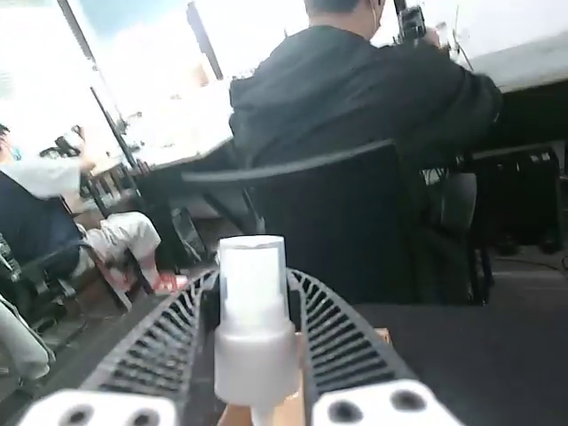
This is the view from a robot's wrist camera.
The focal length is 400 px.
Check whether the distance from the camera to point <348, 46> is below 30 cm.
No
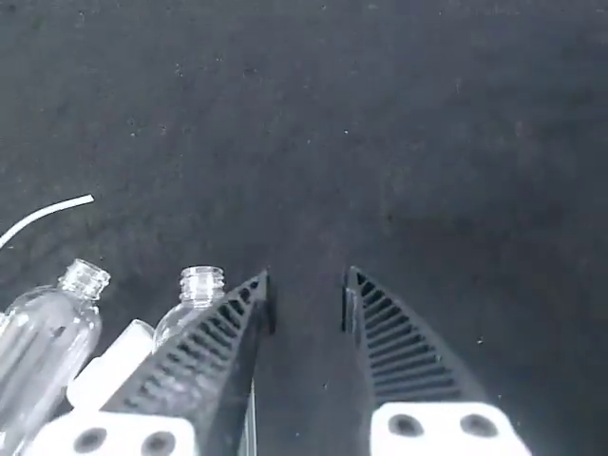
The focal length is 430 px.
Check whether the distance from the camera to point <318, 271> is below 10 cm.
No
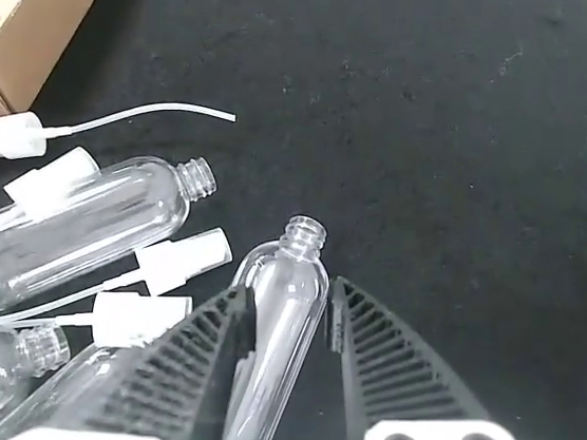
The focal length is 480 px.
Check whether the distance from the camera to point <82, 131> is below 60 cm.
Yes
